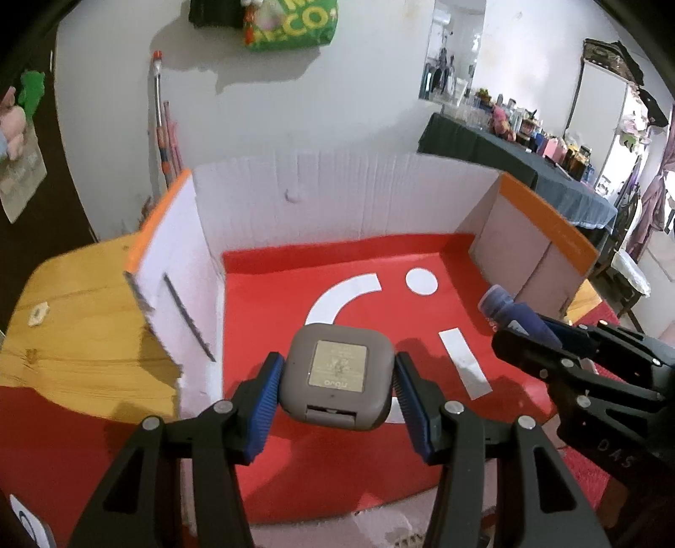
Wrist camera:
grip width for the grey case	45mm
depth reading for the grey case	91mm
